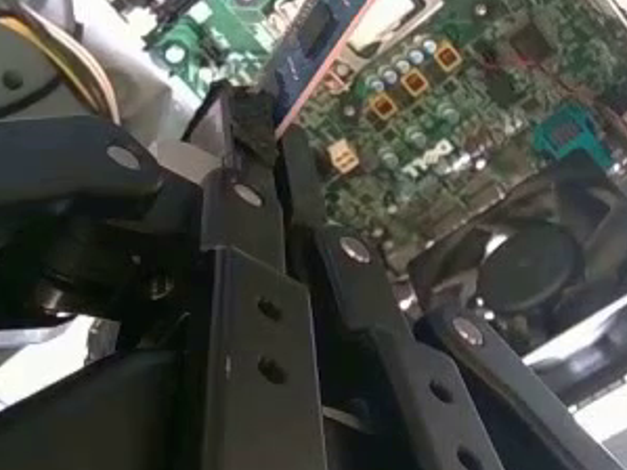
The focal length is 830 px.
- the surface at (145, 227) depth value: 10.7 cm.
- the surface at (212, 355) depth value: 8.1 cm.
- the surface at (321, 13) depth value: 16.1 cm.
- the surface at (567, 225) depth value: 33.9 cm.
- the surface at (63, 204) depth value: 9.7 cm.
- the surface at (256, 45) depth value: 37.8 cm.
